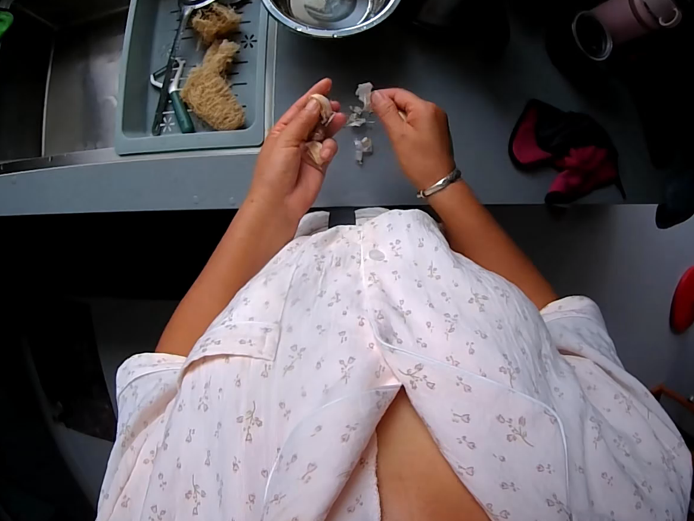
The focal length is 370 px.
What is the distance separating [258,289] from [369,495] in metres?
0.159

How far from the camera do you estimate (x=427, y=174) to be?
35.6 centimetres

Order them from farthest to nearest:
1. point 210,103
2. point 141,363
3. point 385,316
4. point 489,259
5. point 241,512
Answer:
point 210,103 → point 489,259 → point 141,363 → point 385,316 → point 241,512

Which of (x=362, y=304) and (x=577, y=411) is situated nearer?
(x=577, y=411)

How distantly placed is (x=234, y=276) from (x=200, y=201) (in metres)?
0.213

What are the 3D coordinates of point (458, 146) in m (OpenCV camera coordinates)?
(0.167, -0.168, 0.514)

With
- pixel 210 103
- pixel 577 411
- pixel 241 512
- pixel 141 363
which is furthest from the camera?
pixel 210 103

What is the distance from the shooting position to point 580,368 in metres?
0.240

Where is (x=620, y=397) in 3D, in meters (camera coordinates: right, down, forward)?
(0.191, 0.105, 0.196)

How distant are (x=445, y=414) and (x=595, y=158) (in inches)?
22.68

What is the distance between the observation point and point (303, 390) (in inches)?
7.63

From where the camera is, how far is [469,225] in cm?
35.2

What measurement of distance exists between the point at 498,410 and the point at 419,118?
28.7 cm

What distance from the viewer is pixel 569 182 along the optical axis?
0.526 metres

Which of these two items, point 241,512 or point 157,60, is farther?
point 157,60

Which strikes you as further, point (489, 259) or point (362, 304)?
point (489, 259)

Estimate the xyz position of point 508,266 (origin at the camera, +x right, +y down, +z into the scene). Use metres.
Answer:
(0.162, 0.009, 0.345)

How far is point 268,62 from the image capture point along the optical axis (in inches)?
18.55

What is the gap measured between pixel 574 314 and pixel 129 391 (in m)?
0.410

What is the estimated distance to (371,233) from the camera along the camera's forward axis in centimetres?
32.0

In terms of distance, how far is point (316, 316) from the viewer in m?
0.236

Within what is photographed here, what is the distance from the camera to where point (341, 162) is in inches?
20.31

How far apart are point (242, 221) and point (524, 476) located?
31.3 cm
